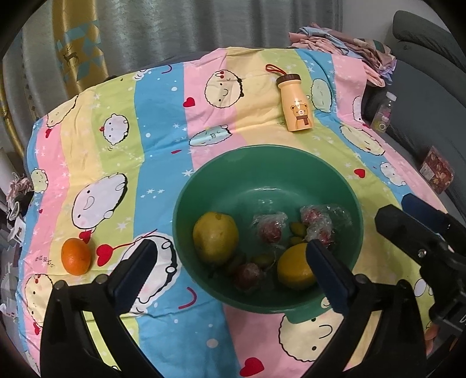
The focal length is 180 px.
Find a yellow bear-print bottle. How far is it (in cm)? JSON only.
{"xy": [296, 107], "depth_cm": 36.0}
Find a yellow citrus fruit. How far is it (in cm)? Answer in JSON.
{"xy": [294, 270], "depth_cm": 16.1}
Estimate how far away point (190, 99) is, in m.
0.362
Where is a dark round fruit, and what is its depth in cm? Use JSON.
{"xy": [247, 275], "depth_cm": 17.7}
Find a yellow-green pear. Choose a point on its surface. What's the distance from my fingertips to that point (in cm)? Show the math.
Where the fingertips would meet: pixel (233, 236), depth ≈ 13.1 cm
Yellow-green pear: pixel (215, 237), depth ≈ 19.1 cm
Forward = object depth - fingertip depth = 19.1 - 13.1 = 6.0 cm
Right of the fingertips ≈ -2.0 cm
Down from the fingertips ≈ 1.7 cm
Straight-line distance = √(forward² + right² + down²) = √(6.0² + (-2.0)² + 1.7²) = 6.5 cm
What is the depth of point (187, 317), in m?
0.169
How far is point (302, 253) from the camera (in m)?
0.169
